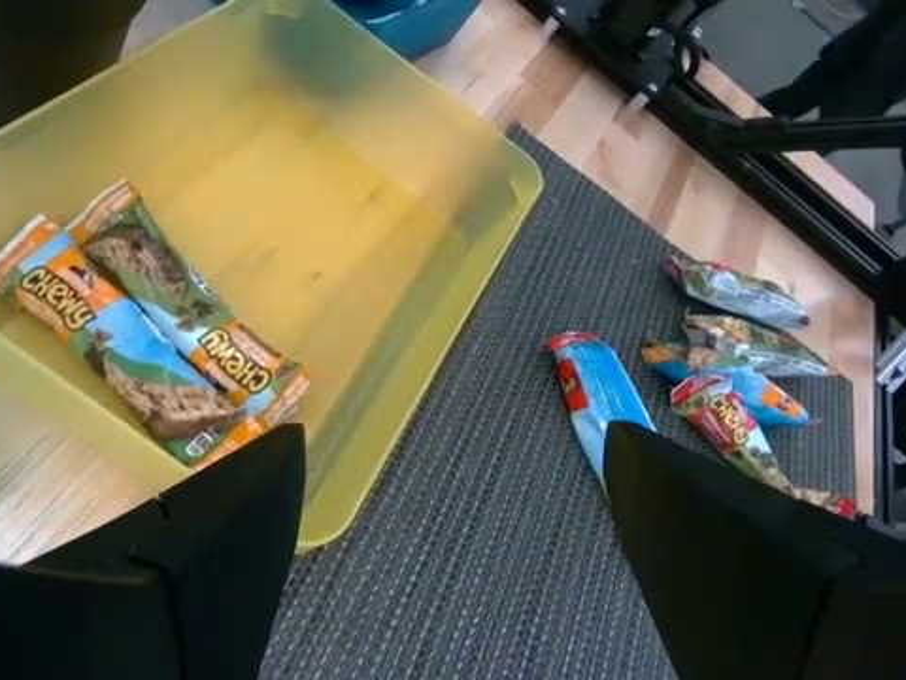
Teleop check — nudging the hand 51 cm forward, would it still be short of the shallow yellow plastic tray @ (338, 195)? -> no
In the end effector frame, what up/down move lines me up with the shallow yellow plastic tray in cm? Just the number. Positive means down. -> -1.5
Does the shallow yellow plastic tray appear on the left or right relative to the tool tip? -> left
